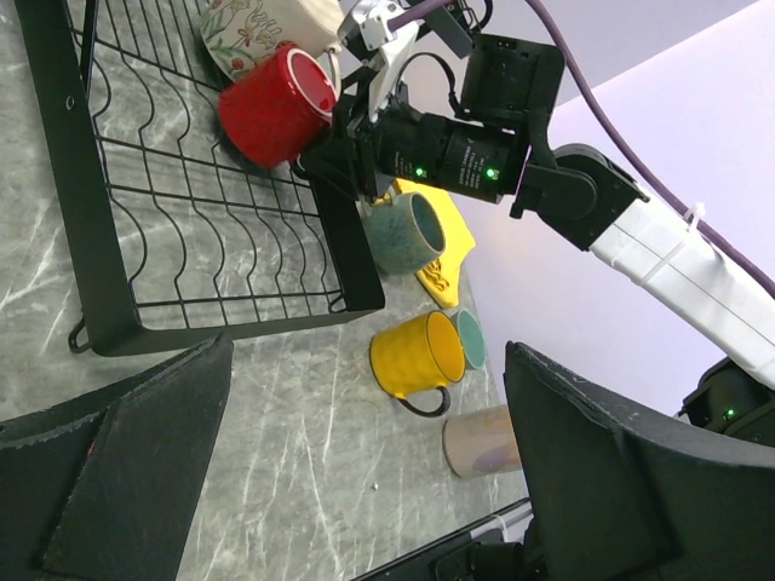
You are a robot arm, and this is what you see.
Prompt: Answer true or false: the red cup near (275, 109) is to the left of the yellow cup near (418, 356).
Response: True

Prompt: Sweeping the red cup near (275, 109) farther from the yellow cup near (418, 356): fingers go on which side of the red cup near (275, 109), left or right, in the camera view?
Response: Right

